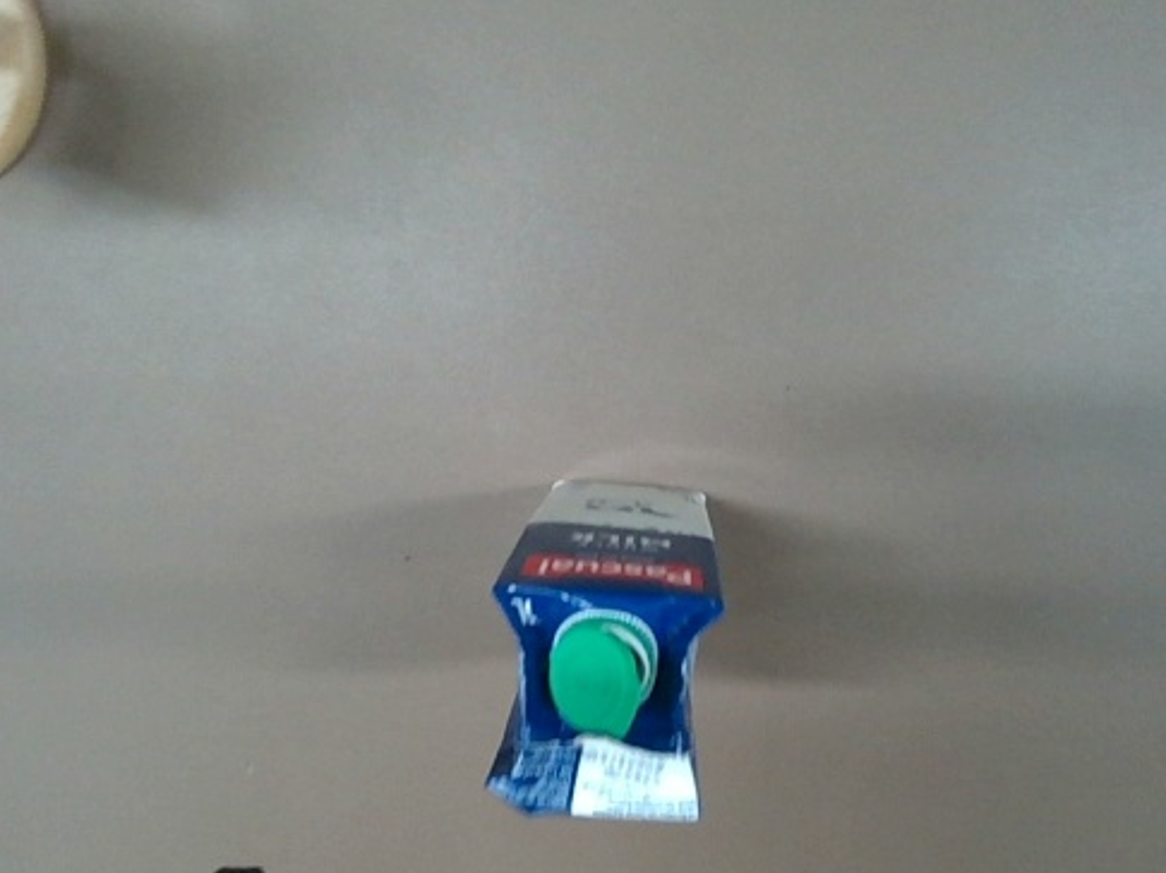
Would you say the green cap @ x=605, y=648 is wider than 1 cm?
Yes
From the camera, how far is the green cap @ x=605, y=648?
About 26.2 cm
